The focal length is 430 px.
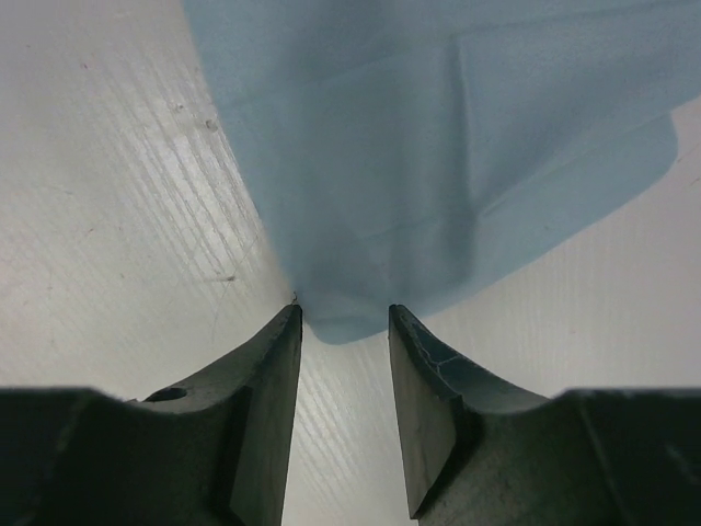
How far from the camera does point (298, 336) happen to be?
0.129 m

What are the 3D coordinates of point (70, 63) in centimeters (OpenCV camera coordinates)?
(-7.2, -5.1, 10.8)

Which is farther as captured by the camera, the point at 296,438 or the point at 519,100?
the point at 296,438

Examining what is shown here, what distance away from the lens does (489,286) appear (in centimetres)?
15.2

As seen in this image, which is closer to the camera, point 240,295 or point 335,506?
point 240,295

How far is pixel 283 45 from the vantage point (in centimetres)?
10.9

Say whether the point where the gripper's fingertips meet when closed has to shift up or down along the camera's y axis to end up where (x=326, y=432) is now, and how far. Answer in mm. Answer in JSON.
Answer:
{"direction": "down", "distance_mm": 56}

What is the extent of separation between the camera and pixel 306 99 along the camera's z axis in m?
0.116

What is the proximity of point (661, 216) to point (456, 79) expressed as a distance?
87 millimetres

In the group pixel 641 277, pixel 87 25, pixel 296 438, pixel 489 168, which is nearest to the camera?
pixel 87 25

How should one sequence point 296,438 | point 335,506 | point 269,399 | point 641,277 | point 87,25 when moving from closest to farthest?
point 269,399, point 87,25, point 641,277, point 296,438, point 335,506

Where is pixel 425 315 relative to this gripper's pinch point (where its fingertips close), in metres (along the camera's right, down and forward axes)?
(0.029, 0.002, 0.007)

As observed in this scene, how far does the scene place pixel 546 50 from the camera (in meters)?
0.114

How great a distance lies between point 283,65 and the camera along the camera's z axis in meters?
0.112

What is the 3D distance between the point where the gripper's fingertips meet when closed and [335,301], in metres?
0.005

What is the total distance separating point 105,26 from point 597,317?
0.184 m

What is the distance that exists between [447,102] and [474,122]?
0.010 meters

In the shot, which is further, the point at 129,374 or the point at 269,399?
the point at 129,374

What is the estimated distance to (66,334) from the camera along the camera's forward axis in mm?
151

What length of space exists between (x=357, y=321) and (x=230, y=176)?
0.067 meters

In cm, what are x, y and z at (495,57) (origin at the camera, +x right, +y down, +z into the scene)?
(3.9, -5.6, 11.4)

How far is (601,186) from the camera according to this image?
13.5 centimetres

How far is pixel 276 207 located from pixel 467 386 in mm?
80

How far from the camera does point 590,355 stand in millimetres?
173

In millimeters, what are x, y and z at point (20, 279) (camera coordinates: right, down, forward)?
(-108, 5, 139)

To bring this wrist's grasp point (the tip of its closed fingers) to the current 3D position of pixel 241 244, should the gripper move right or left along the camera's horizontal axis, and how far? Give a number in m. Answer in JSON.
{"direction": "left", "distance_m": 0.033}

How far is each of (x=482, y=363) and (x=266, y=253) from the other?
0.316 feet
